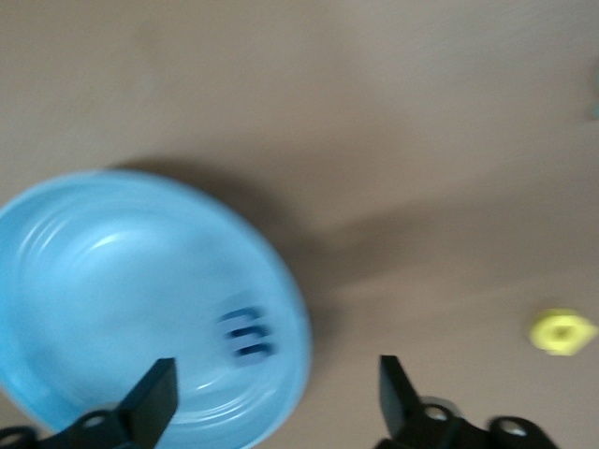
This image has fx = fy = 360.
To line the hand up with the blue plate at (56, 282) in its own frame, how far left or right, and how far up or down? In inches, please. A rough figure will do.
left: 5in and up: 1in
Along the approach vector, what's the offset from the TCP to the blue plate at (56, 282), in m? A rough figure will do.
0.06m
